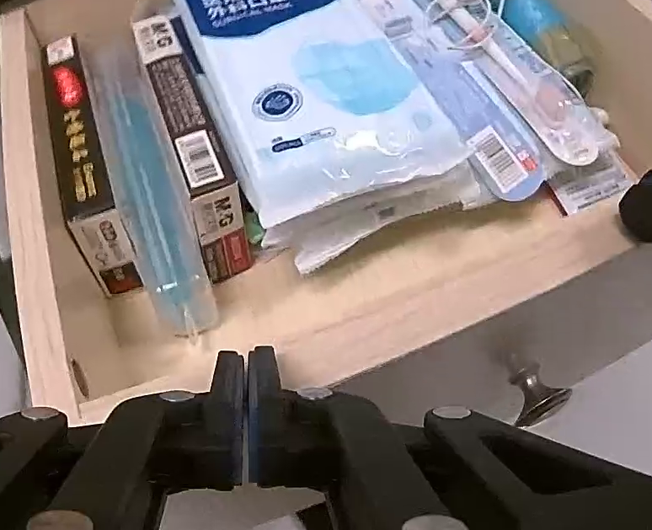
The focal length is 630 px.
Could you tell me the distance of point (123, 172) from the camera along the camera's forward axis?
31.1cm

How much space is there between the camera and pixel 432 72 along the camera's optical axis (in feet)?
1.115

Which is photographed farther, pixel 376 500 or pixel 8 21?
pixel 8 21

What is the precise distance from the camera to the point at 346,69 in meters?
0.303

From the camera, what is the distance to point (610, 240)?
8.15 inches

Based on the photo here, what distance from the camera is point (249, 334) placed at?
1.056 ft

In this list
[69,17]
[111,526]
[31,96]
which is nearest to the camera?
[111,526]

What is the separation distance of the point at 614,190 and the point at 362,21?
18.0 cm

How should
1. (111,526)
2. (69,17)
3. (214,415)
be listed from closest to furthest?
(111,526) → (214,415) → (69,17)

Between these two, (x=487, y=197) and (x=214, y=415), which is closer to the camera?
(x=214, y=415)

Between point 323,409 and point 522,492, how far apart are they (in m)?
0.041

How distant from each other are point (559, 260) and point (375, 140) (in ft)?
0.359

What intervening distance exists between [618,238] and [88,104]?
273mm

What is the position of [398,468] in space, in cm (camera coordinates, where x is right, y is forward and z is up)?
(1.0, 8.1, -2.7)

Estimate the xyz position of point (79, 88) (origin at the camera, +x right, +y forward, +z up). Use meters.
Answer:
(-0.139, 0.329, 0.099)

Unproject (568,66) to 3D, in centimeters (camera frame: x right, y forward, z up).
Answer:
(15.1, 35.3, 11.8)

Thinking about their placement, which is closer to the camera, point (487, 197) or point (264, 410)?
point (264, 410)

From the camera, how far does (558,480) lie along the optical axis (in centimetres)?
7.9

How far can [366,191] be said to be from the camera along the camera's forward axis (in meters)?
0.272

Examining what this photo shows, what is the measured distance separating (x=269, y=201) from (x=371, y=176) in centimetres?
4.7

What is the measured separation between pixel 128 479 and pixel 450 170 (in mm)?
238

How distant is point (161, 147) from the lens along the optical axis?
0.314 m

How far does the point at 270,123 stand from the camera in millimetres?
283
